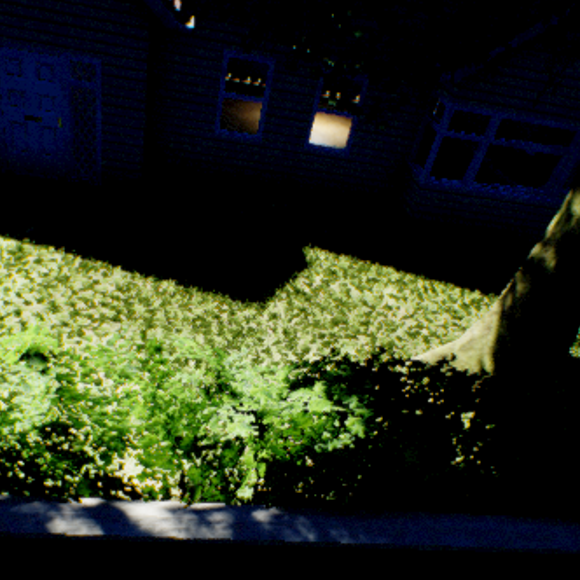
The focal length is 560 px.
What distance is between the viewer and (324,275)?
1033cm

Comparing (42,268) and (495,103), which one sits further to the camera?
(495,103)

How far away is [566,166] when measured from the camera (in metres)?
13.2

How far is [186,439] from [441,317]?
21.7 feet

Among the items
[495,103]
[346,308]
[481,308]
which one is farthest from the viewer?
[495,103]

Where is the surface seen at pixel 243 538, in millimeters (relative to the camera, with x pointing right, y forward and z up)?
(-388, 4338, -2076)

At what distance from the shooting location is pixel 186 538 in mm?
4236

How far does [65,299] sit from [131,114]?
15.3ft

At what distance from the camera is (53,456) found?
13.7ft

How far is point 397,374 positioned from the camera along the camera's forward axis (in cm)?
512

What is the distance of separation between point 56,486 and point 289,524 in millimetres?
1974

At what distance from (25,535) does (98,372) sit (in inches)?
116

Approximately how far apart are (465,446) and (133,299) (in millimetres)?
5427

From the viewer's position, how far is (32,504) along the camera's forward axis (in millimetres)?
4100

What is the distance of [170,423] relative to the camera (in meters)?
4.20

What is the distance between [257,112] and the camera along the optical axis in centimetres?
1891

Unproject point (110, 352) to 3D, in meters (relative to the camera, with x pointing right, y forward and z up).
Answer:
(-1.51, 4.56, -0.54)

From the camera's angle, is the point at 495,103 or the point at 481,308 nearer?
the point at 481,308

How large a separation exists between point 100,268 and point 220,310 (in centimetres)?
211

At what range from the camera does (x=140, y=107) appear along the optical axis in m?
11.2

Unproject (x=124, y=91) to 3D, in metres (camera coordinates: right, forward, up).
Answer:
(-3.11, 11.04, 3.55)

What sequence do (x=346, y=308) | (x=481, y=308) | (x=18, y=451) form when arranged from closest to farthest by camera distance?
(x=18, y=451) < (x=346, y=308) < (x=481, y=308)
